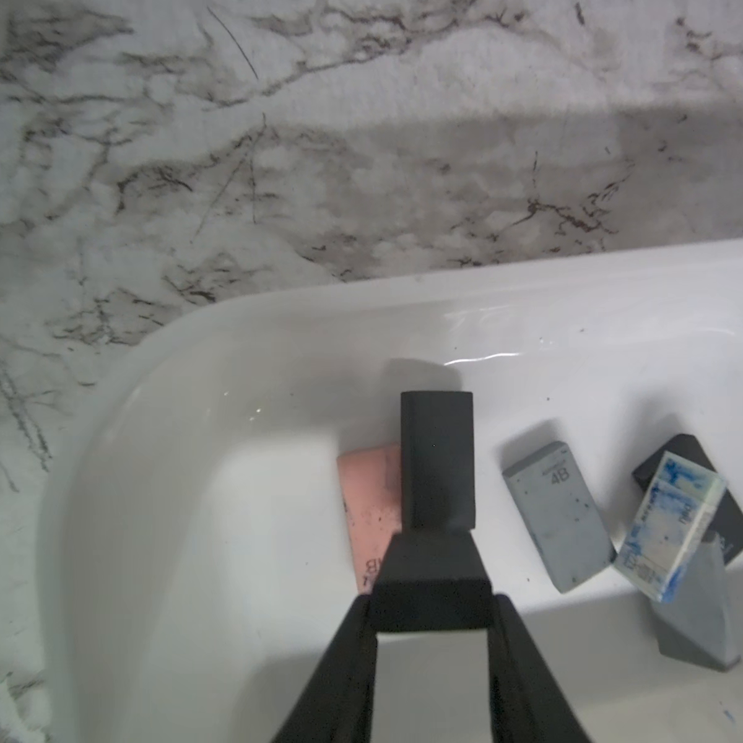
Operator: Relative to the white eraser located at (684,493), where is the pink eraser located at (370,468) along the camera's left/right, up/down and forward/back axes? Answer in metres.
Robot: 0.105 metres left, 0.008 metres up, 0.002 metres back
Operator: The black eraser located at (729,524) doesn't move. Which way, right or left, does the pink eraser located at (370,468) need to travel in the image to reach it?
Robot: right
